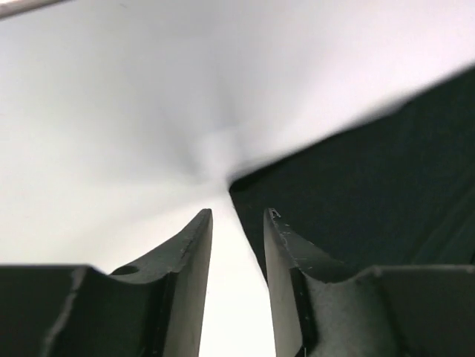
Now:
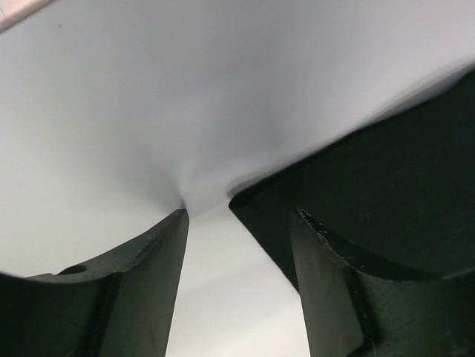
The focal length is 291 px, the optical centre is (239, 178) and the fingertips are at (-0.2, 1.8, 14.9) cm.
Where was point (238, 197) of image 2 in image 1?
[236, 184]
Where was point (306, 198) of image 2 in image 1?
[284, 195]
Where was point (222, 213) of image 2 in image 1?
[222, 198]
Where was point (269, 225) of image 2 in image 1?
[258, 215]
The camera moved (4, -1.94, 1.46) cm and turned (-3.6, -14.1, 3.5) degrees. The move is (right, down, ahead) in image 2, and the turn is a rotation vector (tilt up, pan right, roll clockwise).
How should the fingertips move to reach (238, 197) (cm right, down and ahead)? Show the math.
In image 1: (236, 184)
Lens distortion: small
Corrected for the turn = (236, 184) rotated by (3.6, 14.1, -3.5) degrees = (309, 163)
Shift in x = 309 − 238 = 71 px
Pixels from centre = 309 − 239 = 70 px
Depth = (focal length × move right − pixels from centre × move ahead) / shift = (291 × 4 − 70 × 1.46) / 71 = (1164 − 102.2) / 71 = 1061.8 / 71 = 15.0 cm
Right of the camera = (x − centre x) × depth / focal length = (238 − 239) × 15.0 / 291 = -0.1 cm
Down from the camera = (y − centre y) × depth / focal length = (197 − 178) × 15.0 / 291 = 1.0 cm
From the fingertips = (right, down, depth) − fingertips = (-0.1, 1.0, 15.0) − (-0.2, 1.8, 14.9) = (0.1, -0.8, 0.1) cm
Is that point where the fingertips would close? maybe
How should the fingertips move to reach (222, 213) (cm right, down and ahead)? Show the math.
In image 1: (222, 198)
Lens distortion: small
Corrected for the turn = (222, 198) rotated by (3.6, 14.1, -3.5) degrees = (295, 179)
Shift in x = 295 − 222 = 73 px
Pixels from centre = 295 − 239 = 56 px
Depth = (focal length × move right − pixels from centre × move ahead) / shift = (291 × 4 − 56 × 1.46) / 73 = (1164 − 81.76) / 73 = 1082.24 / 73 = 14.8 cm
Right of the camera = (x − centre x) × depth / focal length = (222 − 239) × 14.8 / 291 = -0.9 cm
Down from the camera = (y − centre y) × depth / focal length = (213 − 178) × 14.8 / 291 = 1.8 cm
From the fingertips = (right, down, depth) − fingertips = (-0.9, 1.8, 14.8) − (-0.2, 1.8, 14.9) = (-0.7, 0.0, -0.1) cm
Is that point where the fingertips would close? yes
